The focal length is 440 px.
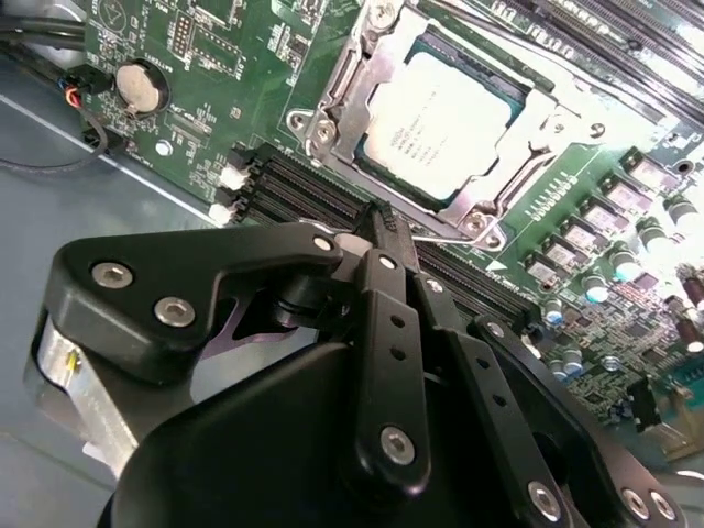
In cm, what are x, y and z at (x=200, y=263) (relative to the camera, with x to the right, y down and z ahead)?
(-3.0, 0.1, 8.7)

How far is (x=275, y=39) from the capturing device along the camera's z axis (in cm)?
16.1

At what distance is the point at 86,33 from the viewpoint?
0.181 meters

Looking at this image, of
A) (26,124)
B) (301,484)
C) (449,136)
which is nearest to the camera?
(301,484)

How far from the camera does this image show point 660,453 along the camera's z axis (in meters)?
0.191

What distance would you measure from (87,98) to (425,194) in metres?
0.161

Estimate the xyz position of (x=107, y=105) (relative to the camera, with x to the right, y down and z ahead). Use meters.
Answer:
(-0.112, -0.071, 0.198)

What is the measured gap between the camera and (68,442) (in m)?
0.126

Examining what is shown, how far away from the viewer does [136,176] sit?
0.208 meters

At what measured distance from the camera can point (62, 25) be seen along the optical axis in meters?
0.192

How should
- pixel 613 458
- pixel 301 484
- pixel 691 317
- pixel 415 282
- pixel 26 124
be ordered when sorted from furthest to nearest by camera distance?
pixel 26 124, pixel 691 317, pixel 415 282, pixel 613 458, pixel 301 484

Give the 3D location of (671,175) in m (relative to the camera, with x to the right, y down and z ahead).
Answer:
(0.110, -0.029, 0.148)

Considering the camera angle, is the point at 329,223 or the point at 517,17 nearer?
the point at 517,17

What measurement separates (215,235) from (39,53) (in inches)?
7.65

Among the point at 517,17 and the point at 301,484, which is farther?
the point at 517,17

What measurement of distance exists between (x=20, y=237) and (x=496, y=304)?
197 mm

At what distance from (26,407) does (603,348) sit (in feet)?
0.735

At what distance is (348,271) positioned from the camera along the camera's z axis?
120 mm

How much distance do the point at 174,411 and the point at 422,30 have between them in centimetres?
13.2

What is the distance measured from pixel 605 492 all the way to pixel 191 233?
97 millimetres

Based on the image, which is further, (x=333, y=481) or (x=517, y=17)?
(x=517, y=17)

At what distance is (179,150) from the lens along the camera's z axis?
20.1 centimetres

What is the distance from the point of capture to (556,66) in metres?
0.139
